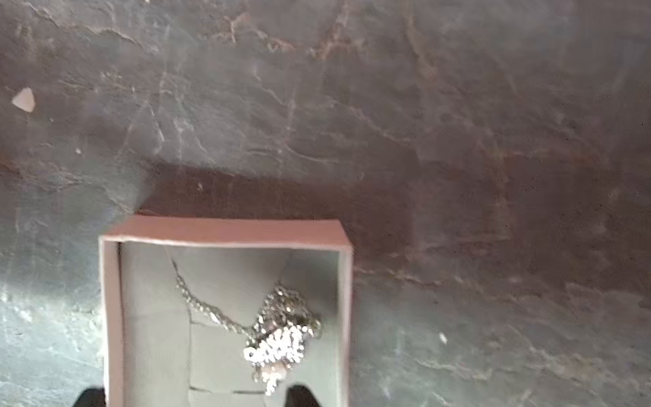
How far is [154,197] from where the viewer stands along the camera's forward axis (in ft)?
0.515

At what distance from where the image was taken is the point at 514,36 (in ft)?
0.527

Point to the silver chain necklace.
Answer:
[279,337]

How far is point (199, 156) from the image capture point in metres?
0.157

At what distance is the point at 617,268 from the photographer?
17.4cm

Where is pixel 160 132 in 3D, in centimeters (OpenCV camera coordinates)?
(-5.8, -2.3, 15.4)

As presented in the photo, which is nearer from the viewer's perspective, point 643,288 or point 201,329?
point 201,329

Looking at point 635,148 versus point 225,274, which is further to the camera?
point 635,148

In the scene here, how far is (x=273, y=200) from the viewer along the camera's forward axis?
0.529ft

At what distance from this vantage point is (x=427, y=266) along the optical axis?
169 millimetres

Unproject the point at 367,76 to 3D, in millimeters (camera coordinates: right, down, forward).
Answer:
(12, -39, 158)

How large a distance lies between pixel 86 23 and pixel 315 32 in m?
0.081

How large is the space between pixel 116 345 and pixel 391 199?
100mm

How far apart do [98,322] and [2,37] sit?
10.7cm

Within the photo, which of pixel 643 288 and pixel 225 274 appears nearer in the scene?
pixel 225 274

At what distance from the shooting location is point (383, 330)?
0.561 feet

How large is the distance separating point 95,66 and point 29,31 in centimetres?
2.9

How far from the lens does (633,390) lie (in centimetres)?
18.0
